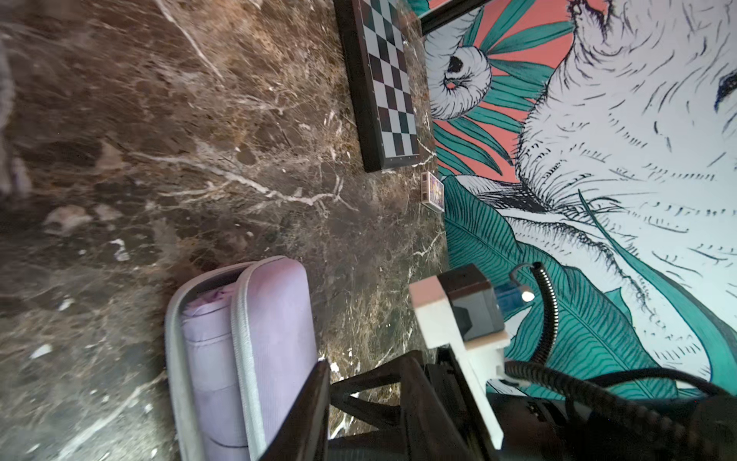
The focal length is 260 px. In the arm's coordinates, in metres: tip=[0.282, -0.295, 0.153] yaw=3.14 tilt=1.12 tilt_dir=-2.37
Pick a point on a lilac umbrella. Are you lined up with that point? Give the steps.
Lilac umbrella: pixel (206, 351)
Going straight down, the gripper lands at: (221, 339)
Gap right in the picture ≈ -0.004 m
Gap up in the picture ≈ -0.007 m
Picture right, in the arm's axes = (cos(yaw), sin(yaw)) = (cos(3.14), sin(3.14)) = (-1.000, 0.002)
Picture up, in the arm's axes = (-sin(yaw), cos(yaw)) = (-0.002, -1.000)
Move = gap right * picture right + gap up * picture up = -0.004 * (-1.000, 0.002) + (-0.007) * (-0.002, -1.000) = (0.004, 0.007) m
Target = tip + move = (0.282, -0.295) + (0.004, 0.007) = (0.286, -0.288) m
Distance to move = sqrt(0.004^2 + 0.007^2) = 0.008 m
Lined up (within 0.02 m)? 0.008 < 0.02, so yes
